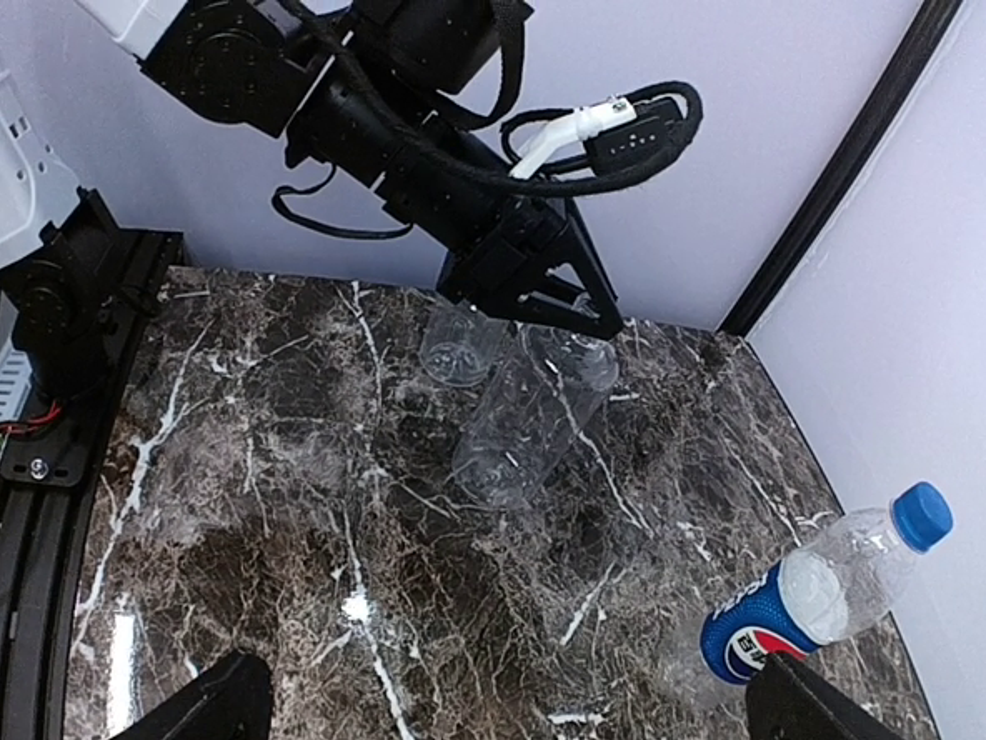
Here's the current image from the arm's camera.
**Answer true or false: in the wrist camera view, the gripper is to the left of the bottle at (x=835, y=587).**
true

**To put the bottle at (x=835, y=587) dead centre, is aiming the camera a bit more to the right the correct fix?**
yes

**To back away from the blue cap at (x=920, y=509), should the gripper move toward the left or right side of the image?**
left

**If the blue cap at (x=920, y=509) were pushed directly away from the centre of the photo, which way would it move in the image, right or left?**
right

